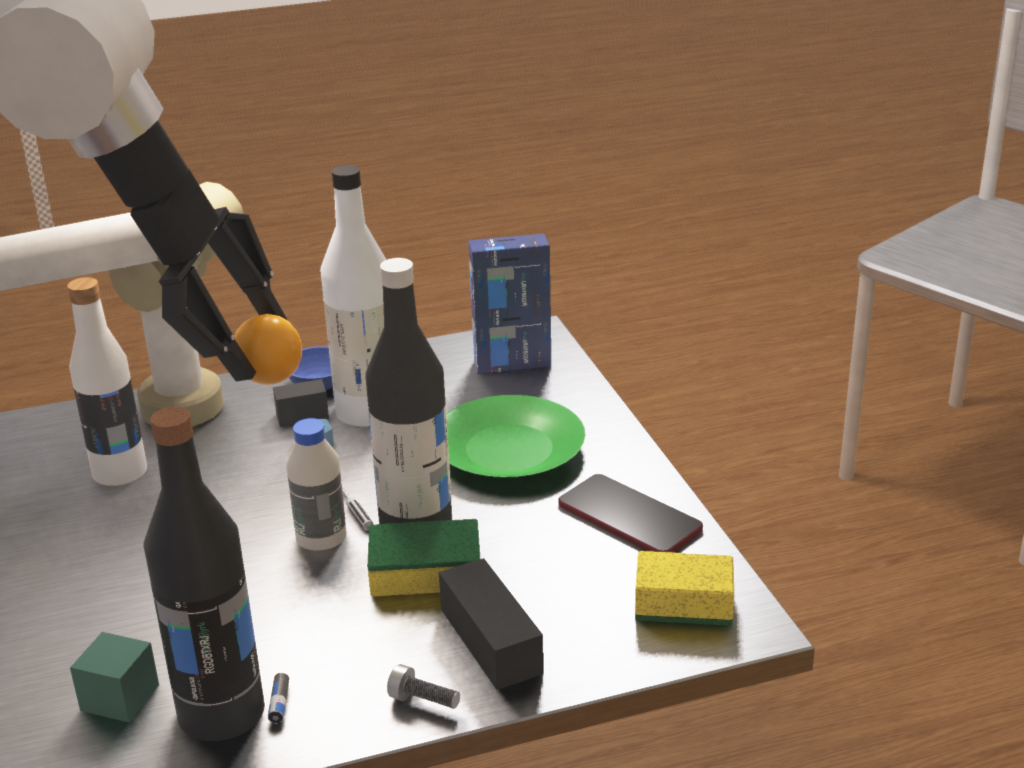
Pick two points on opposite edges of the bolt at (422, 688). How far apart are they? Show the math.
Actual size ≈ 6.6 cm
Opposite edges: (388, 677), (459, 701)
Size in the image = √((459 - 388)² + (701 - 677)²) = 75 px
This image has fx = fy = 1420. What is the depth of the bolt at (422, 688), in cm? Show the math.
Depth = focal length × actual size / size in the image = 1420 × 6.6 / 75 = 125.0 cm
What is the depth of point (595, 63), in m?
5.002
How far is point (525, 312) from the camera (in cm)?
171.3
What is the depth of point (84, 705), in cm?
124.1
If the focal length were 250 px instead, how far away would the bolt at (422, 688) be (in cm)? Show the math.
Depth = focal length × actual size / size in the image = 250 × 6.6 / 75 = 22.0 cm
